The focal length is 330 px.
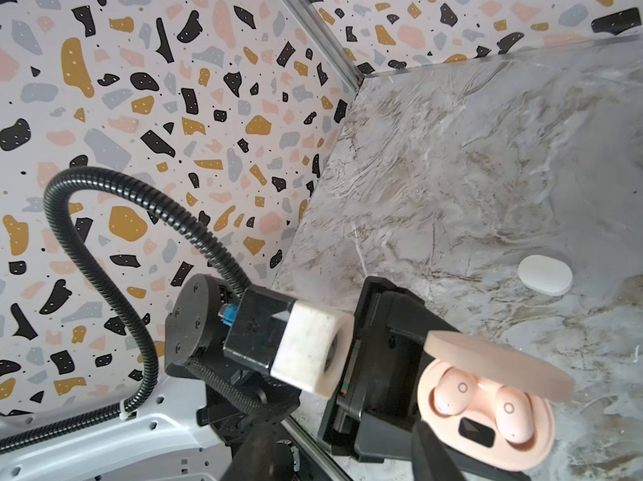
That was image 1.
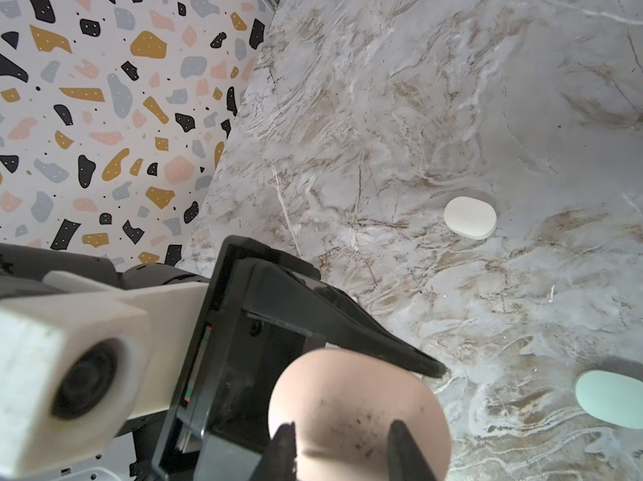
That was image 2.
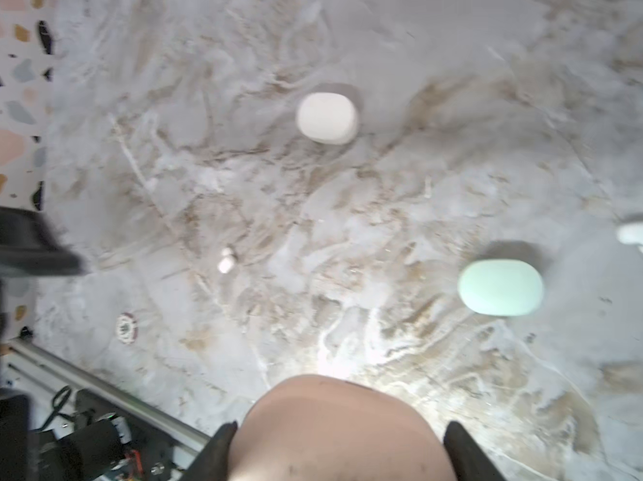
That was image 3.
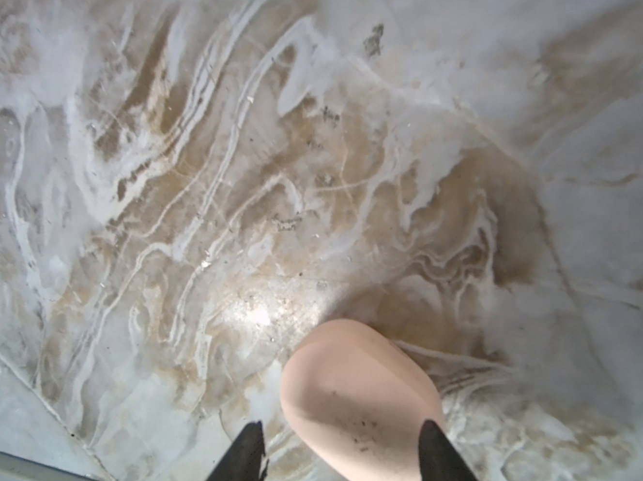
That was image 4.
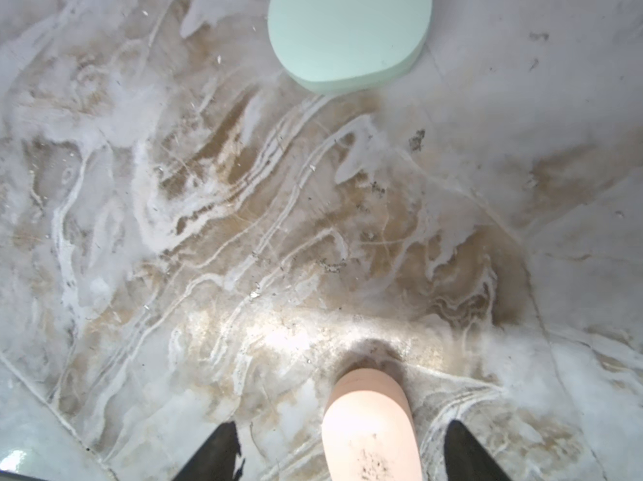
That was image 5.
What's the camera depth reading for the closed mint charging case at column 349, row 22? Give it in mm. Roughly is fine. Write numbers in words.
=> One hundred eighteen millimetres
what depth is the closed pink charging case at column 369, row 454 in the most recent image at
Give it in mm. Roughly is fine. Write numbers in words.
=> One hundred thirty-two millimetres
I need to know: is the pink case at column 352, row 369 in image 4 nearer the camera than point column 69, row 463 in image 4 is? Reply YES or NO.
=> YES
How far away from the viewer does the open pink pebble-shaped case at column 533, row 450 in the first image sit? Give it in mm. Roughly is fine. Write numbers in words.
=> One hundred fifteen millimetres
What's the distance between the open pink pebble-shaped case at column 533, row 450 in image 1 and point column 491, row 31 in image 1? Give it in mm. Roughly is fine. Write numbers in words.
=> Six hundred sixty-seven millimetres
